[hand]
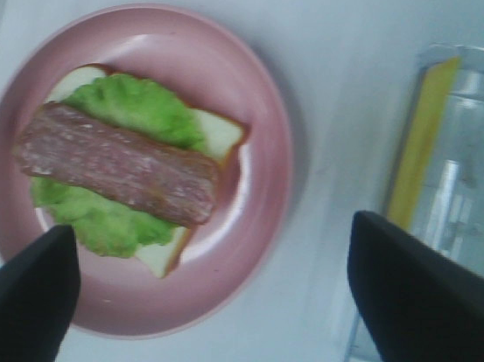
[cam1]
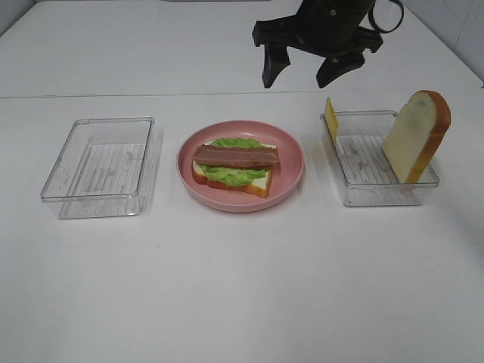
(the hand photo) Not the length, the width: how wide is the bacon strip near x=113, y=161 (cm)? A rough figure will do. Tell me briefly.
roughly 5 centimetres
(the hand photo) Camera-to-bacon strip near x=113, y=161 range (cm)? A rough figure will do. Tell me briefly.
Looks like 28 centimetres.
